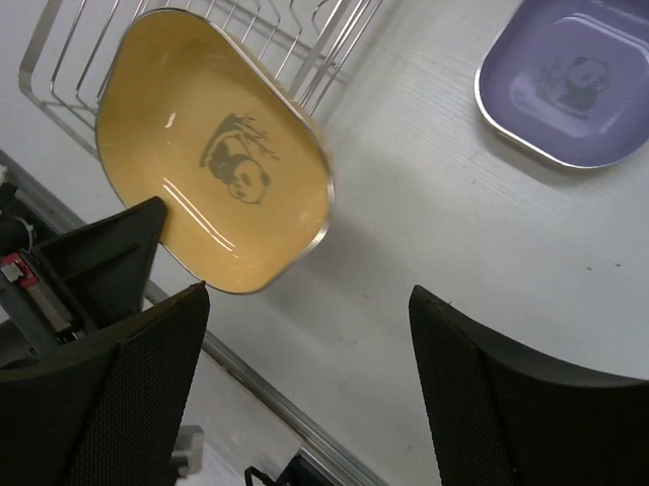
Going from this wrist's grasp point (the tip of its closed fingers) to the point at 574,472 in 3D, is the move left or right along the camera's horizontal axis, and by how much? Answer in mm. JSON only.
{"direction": "right", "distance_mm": 42}

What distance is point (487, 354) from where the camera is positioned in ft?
0.27

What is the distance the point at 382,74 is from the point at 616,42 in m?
0.20

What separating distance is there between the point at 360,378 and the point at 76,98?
0.56 metres

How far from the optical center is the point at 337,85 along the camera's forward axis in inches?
16.99

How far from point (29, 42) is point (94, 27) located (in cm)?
13.5

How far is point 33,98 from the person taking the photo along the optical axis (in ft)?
1.97

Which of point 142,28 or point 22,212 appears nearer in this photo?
point 142,28

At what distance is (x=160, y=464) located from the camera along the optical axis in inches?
4.14

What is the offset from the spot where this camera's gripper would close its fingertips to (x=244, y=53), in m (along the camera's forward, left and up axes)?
(0.040, 0.032, 0.111)

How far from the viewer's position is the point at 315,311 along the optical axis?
1.471ft

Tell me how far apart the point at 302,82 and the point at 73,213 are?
39.4 cm

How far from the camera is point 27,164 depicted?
2.001ft

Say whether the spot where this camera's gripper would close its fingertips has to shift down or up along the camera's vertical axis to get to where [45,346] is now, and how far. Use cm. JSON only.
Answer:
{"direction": "down", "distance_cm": 3.3}

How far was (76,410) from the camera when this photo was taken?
6.9 centimetres

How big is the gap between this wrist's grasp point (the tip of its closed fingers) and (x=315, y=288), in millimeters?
299

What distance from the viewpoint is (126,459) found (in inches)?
3.42

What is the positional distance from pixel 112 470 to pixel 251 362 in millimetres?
410

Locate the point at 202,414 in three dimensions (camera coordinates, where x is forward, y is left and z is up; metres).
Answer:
(0.499, 0.155, -0.210)

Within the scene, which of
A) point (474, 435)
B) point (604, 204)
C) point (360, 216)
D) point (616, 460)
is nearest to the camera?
point (616, 460)

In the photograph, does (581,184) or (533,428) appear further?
(581,184)

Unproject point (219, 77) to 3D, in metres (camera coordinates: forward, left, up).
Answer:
(0.225, 0.060, 0.098)

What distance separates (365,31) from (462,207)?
21.3 cm

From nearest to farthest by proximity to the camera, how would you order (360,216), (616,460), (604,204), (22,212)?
1. (616,460)
2. (604,204)
3. (360,216)
4. (22,212)

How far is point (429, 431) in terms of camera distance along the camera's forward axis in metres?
0.41

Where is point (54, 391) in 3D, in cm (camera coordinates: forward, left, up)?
(6.4, 4.4, -2.3)

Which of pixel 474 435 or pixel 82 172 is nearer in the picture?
pixel 474 435
